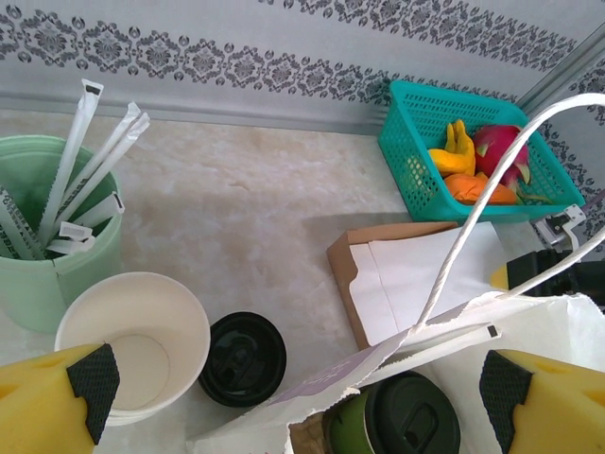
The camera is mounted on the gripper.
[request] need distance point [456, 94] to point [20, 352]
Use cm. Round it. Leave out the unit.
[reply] 73
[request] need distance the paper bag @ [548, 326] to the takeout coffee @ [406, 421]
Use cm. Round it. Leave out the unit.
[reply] 13
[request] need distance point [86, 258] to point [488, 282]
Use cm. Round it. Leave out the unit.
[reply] 58
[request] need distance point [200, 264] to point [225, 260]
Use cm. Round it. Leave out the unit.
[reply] 3
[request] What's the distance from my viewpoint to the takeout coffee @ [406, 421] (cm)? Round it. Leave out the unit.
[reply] 30
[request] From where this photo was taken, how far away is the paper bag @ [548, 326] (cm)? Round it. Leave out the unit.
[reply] 25
